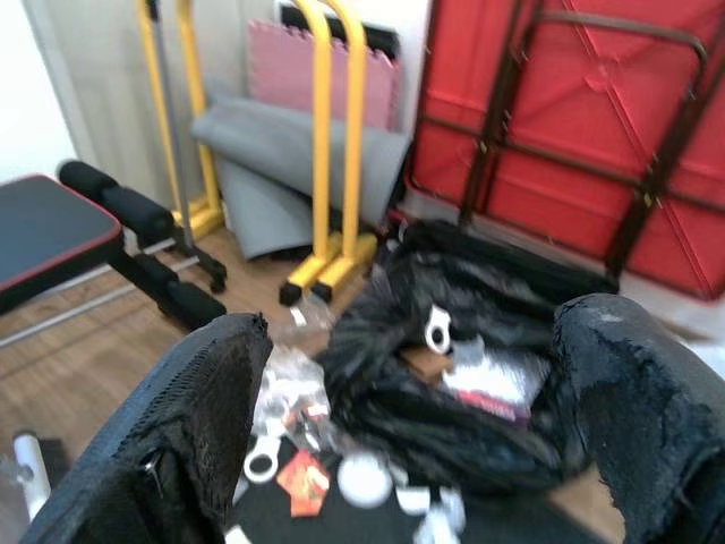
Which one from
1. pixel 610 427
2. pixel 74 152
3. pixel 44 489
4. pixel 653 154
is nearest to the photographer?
pixel 610 427

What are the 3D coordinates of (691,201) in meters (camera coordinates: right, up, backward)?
(0.720, 0.146, -1.010)

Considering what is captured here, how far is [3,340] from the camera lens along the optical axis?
3.353ft

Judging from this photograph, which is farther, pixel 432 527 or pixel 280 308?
pixel 280 308

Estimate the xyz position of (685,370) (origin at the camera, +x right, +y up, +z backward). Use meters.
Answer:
(0.046, -0.015, -0.066)

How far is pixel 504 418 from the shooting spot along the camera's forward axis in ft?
2.643

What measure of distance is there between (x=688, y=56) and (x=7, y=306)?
1.224m

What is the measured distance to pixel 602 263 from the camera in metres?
1.178

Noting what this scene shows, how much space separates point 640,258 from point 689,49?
1.535 feet

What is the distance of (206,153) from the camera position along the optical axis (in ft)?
4.603

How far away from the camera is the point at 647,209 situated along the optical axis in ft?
3.331

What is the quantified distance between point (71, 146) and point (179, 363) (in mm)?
1377

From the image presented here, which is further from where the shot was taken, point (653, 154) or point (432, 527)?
point (653, 154)

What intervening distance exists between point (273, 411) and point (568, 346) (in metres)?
0.968

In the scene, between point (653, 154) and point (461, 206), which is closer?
point (653, 154)

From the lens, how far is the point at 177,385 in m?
0.069

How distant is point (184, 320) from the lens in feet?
3.323

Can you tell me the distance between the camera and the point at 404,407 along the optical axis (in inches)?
34.11

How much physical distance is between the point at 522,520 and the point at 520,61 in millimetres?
972

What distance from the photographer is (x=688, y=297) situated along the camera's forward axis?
1104 mm

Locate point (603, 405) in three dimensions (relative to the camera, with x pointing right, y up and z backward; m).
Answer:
(0.042, -0.024, -0.081)

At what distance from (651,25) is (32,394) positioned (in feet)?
4.955

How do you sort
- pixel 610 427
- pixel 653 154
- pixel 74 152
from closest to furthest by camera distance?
1. pixel 610 427
2. pixel 653 154
3. pixel 74 152
